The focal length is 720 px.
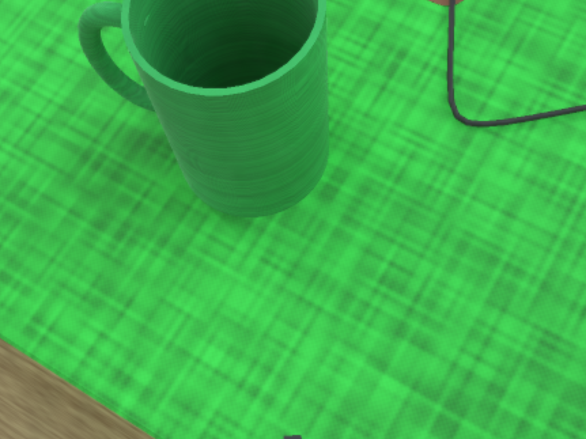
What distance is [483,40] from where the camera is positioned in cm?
40.0

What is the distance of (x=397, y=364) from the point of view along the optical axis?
33.3cm

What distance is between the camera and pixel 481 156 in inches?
14.68

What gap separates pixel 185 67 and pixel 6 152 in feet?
0.38

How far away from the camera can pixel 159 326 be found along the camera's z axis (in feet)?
1.14

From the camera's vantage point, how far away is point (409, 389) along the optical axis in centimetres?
32.9

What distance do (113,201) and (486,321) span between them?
0.644ft

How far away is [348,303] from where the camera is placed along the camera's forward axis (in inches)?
13.64

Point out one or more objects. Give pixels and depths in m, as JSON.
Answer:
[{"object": "mug", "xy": [226, 41], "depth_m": 0.357}]

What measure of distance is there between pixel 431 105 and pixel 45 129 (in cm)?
20.9

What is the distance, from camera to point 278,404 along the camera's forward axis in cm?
32.9

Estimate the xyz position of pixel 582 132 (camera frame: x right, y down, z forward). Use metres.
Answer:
(0.147, -0.044, 0.375)

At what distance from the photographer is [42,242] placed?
0.37 metres

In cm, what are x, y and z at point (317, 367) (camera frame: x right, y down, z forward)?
(1.1, 6.9, 33.5)
